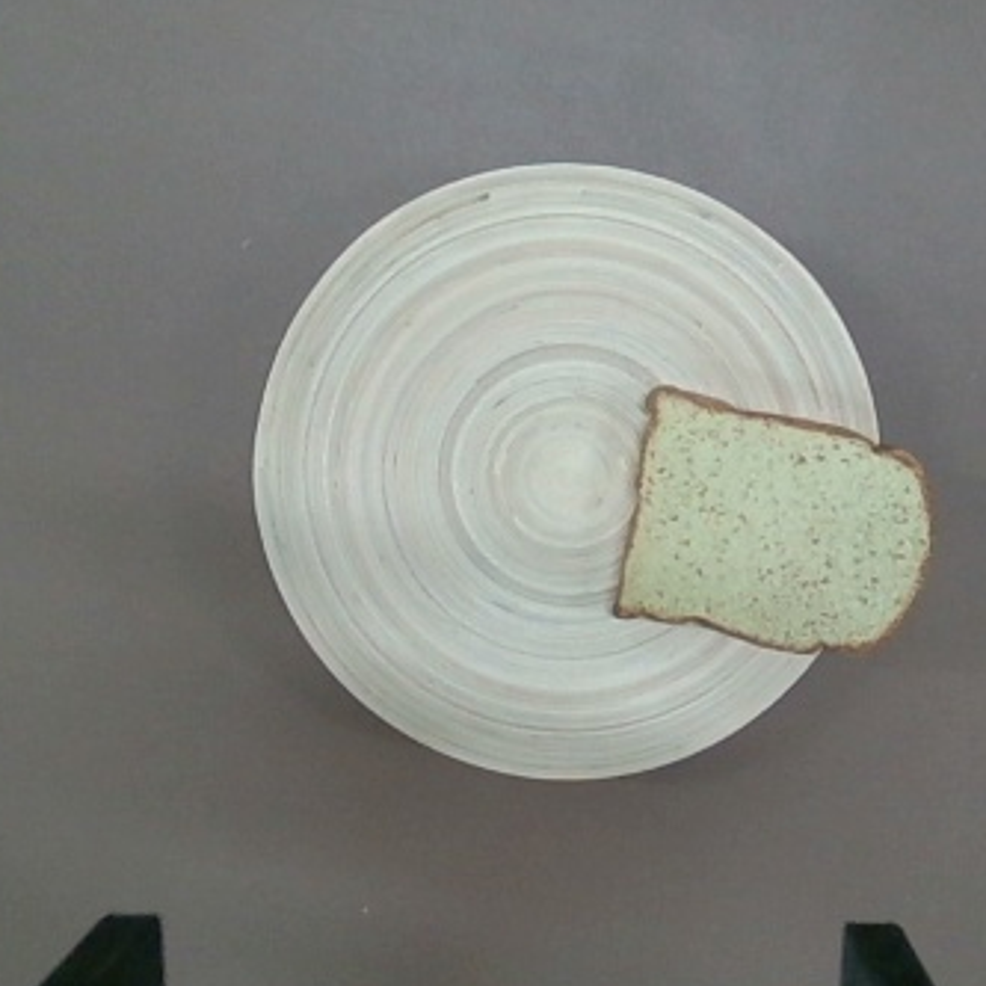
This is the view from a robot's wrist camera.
The bread is the target. Which way does the plate at pixel column 484, row 528 have to move in the image to reach it, right or left?
Answer:
Right.
Which vertical image direction gets the gripper out of the way of the bread?
Answer:
Down.
